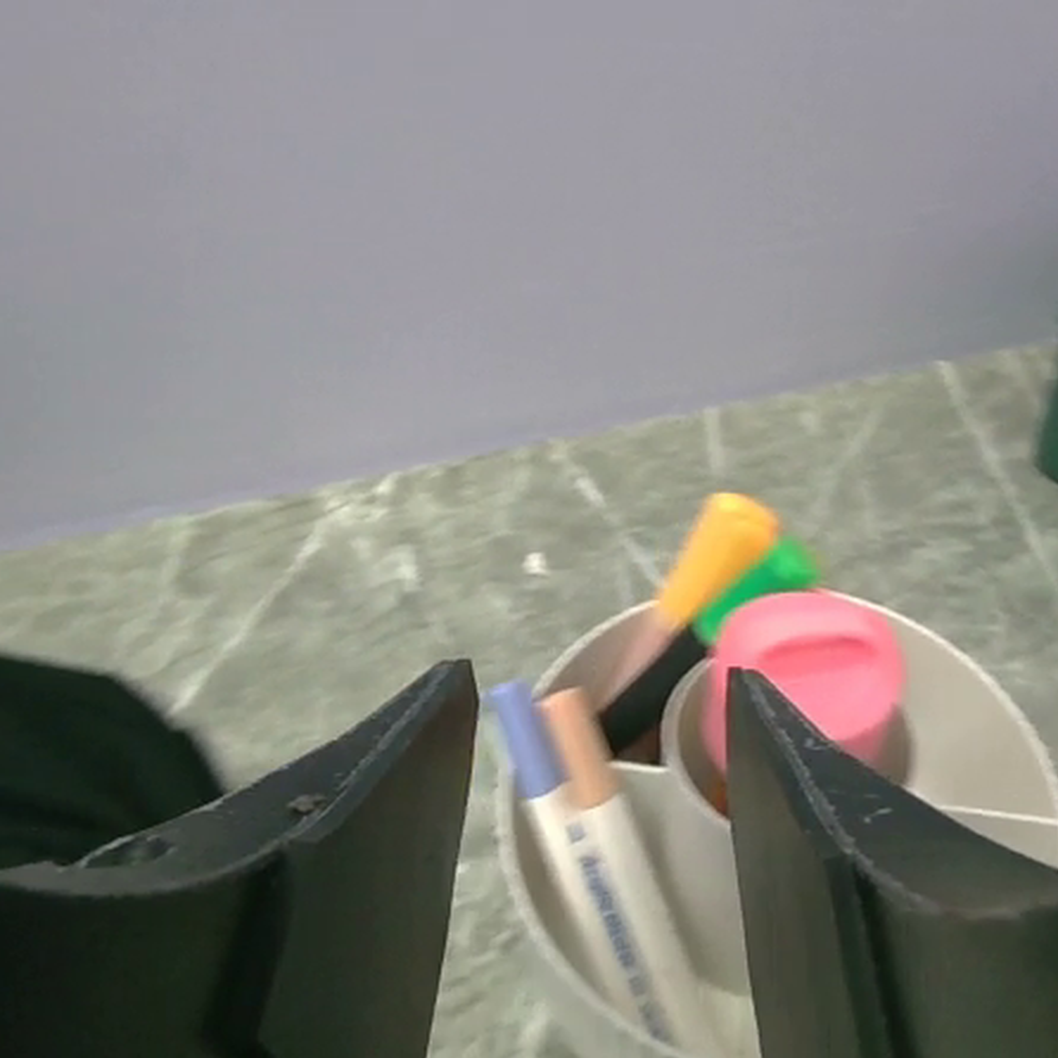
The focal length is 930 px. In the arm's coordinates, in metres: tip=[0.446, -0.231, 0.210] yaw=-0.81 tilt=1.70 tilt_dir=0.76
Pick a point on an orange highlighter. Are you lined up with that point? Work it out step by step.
Orange highlighter: at (731, 534)
Spot straight below the gripper: (606, 982)
Offset right in the picture ≈ 0.032 m
Offset up in the picture ≈ 0.106 m
Picture right, in the arm's axes = (cos(yaw), sin(yaw)) = (cos(-0.81), sin(-0.81)) = (0.689, -0.724)
Picture up, in the arm's axes = (-sin(yaw), cos(yaw)) = (0.724, 0.689)
Move = offset right × picture right + offset up × picture up = 0.032 × (0.689, -0.724) + 0.106 × (0.724, 0.689) = (0.099, 0.050) m
Goal = tip + move = (0.446, -0.231) + (0.099, 0.050) = (0.545, -0.181) m
Length of the move = √(0.099² + 0.050²) = 0.111 m
Lined up (within 0.02 m)? 0.111 ≥ 0.02, so no
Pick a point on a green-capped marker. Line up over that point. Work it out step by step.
Green-capped marker: at (786, 570)
Spot straight below the gripper: (606, 982)
Offset right in the picture ≈ 0.045 m
Offset up in the picture ≈ 0.087 m
Picture right, in the arm's axes = (cos(yaw), sin(yaw)) = (cos(-0.81), sin(-0.81)) = (0.689, -0.724)
Picture up, in the arm's axes = (-sin(yaw), cos(yaw)) = (0.724, 0.689)
Move = offset right × picture right + offset up × picture up = 0.045 × (0.689, -0.724) + 0.087 × (0.724, 0.689) = (0.094, 0.027) m
Goal = tip + move = (0.446, -0.231) + (0.094, 0.027) = (0.540, -0.204) m
Length of the move = √(0.094² + 0.027²) = 0.098 m
Lined up before moving (within 0.02 m)? 0.098 ≥ 0.02, so no
